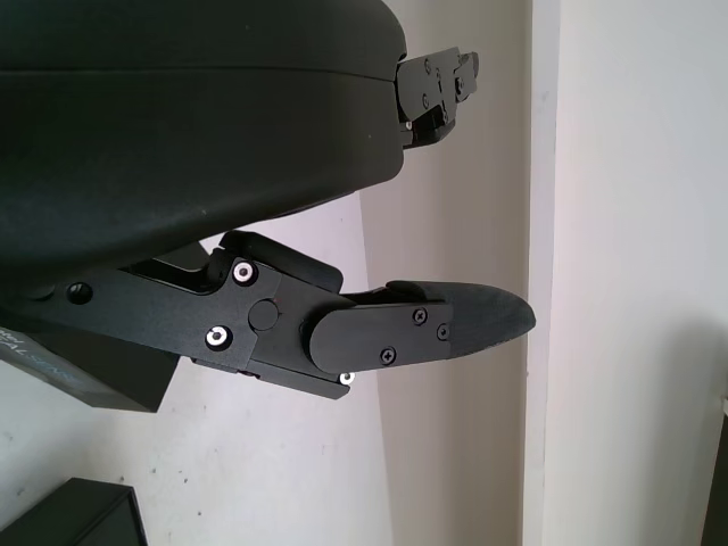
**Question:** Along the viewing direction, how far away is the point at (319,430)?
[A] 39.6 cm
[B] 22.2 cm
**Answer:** [A]

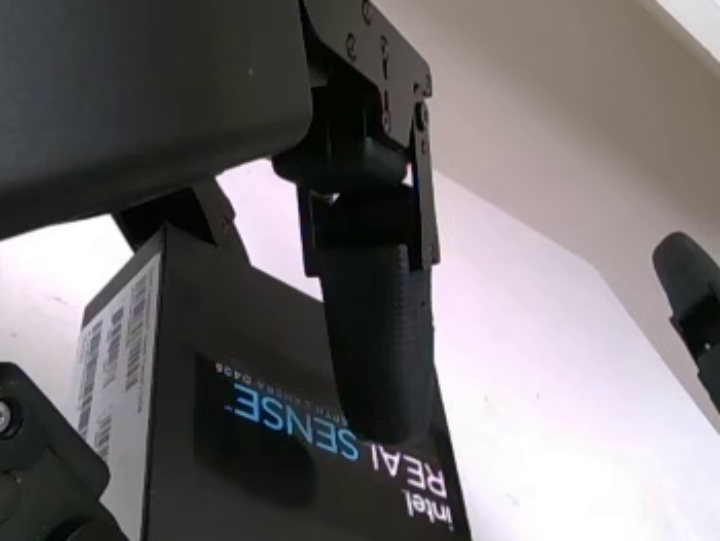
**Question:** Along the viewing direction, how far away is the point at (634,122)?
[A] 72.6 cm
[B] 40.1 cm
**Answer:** [A]

